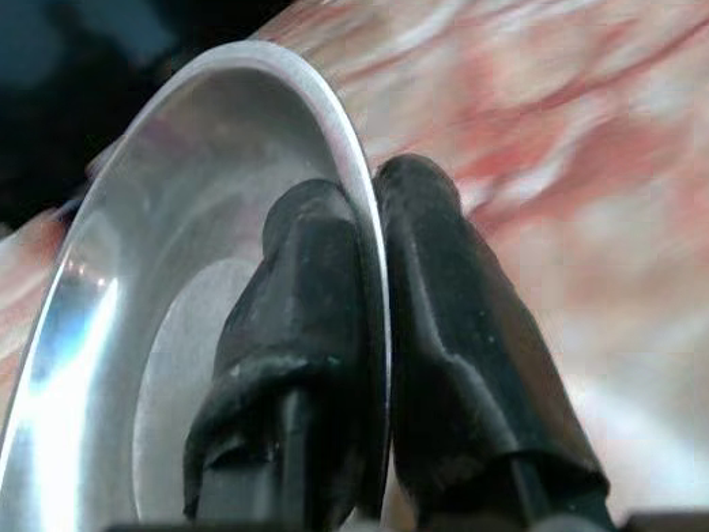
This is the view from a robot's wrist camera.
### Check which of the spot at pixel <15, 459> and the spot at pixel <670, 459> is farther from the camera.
spot at pixel <15, 459>

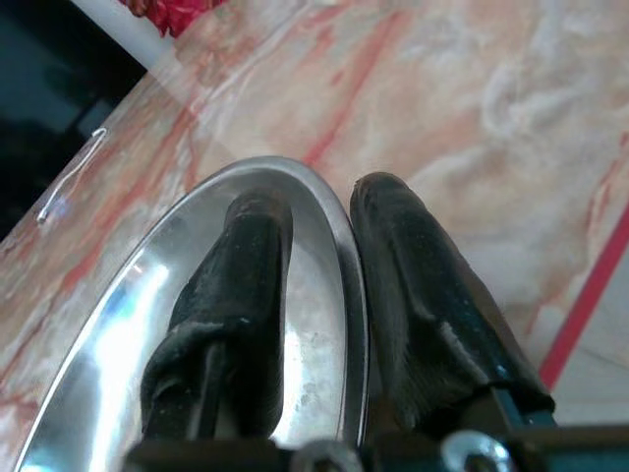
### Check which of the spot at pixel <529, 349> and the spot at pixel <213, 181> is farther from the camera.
spot at pixel <213, 181>

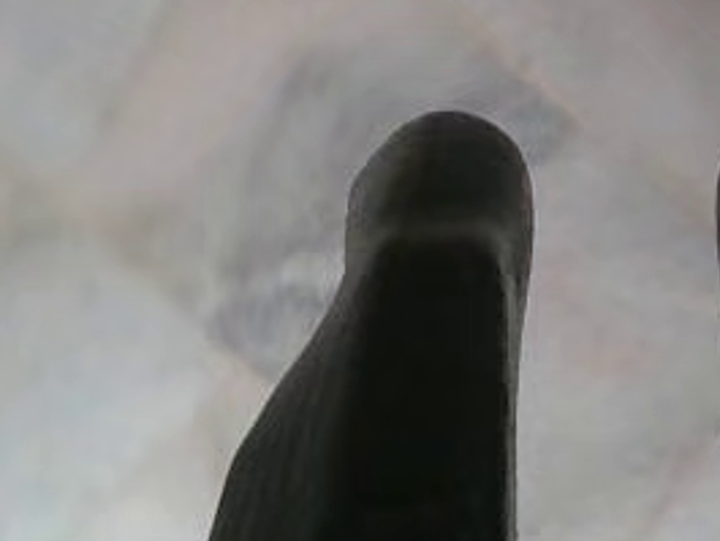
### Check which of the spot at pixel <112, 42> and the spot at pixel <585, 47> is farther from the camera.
spot at pixel <112, 42>

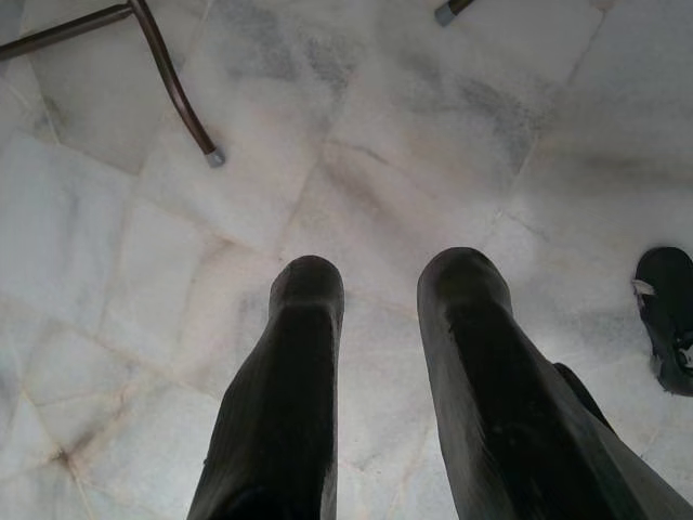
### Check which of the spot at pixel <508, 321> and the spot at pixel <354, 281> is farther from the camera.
spot at pixel <354, 281>

